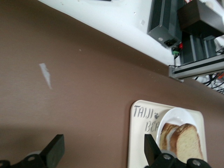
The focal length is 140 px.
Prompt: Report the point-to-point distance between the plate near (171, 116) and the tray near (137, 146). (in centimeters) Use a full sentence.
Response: Measured point to point, the plate near (171, 116) and the tray near (137, 146) are 15.2 cm apart.

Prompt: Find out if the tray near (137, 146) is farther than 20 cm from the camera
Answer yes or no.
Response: Yes.

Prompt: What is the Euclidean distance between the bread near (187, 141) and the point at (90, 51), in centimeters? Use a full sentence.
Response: The actual distance between the bread near (187, 141) and the point at (90, 51) is close to 35.3 cm.

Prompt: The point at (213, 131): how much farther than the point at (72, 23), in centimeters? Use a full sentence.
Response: Seen from the camera, the point at (213, 131) lies further off than the point at (72, 23) by about 28.3 cm.

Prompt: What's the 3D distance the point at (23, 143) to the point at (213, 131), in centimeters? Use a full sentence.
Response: Measured point to point, the point at (23, 143) and the point at (213, 131) are 71.6 cm apart.

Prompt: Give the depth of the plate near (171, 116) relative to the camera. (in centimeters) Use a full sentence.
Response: Seen from the camera, the plate near (171, 116) lies at a depth of 42.5 cm.

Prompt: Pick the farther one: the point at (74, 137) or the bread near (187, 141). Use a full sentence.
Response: Given the point at (74, 137) and the bread near (187, 141), the farther one from the lens is the bread near (187, 141).

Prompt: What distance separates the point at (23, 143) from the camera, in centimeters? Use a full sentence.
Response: The point at (23, 143) appears at a camera distance of 23.0 cm.

